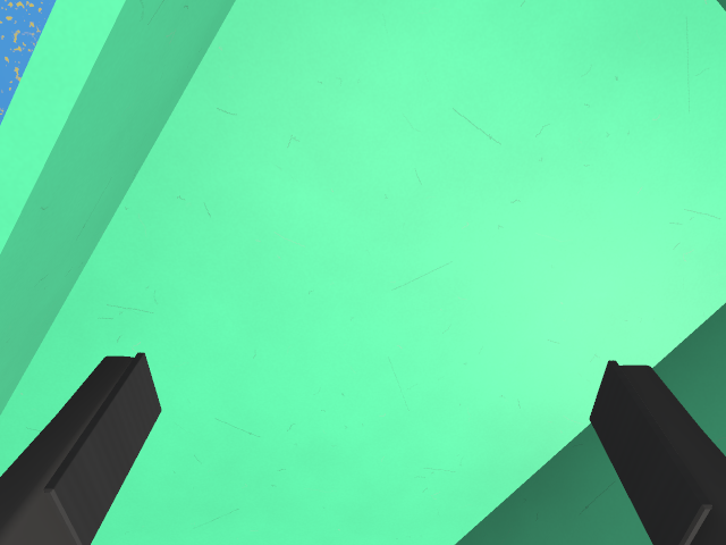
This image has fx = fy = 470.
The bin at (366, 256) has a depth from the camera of 14 cm.
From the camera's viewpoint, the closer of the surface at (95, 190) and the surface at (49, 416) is the surface at (95, 190).
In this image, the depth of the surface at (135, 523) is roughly 18 cm.
